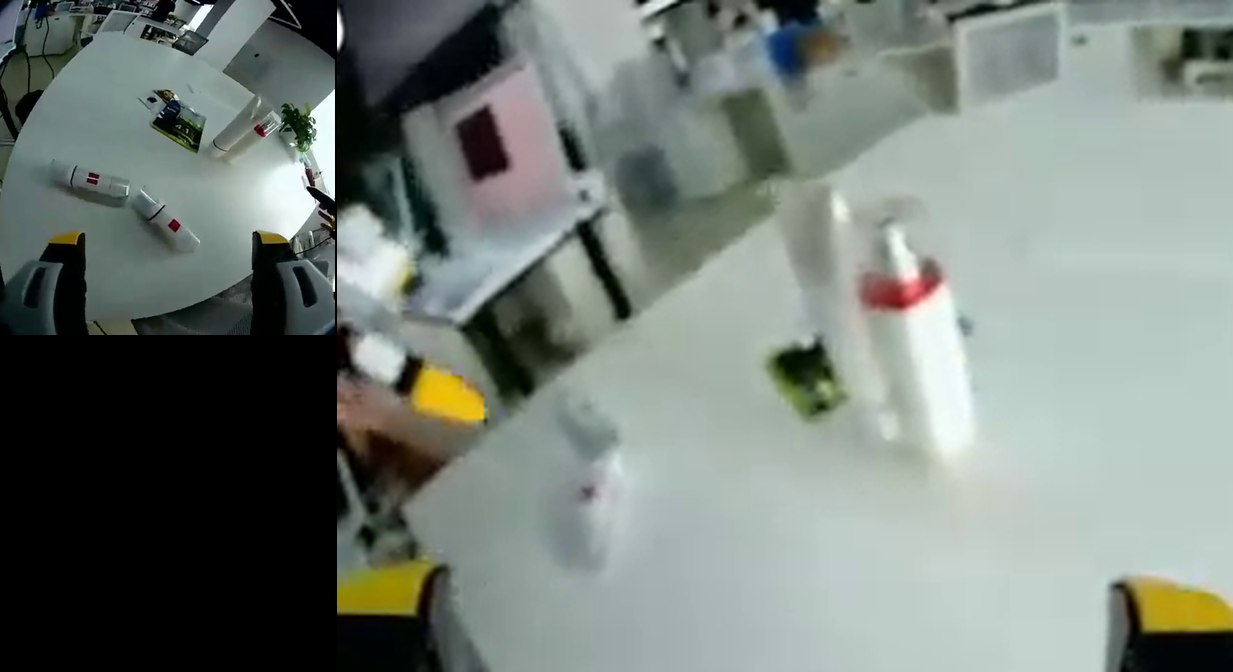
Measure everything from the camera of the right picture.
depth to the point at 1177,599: 7.6 cm
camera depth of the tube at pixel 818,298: 34.6 cm
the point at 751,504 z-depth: 37.8 cm
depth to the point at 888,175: 88.0 cm
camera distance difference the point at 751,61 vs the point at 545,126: 233.4 cm
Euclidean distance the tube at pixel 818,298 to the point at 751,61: 311.7 cm
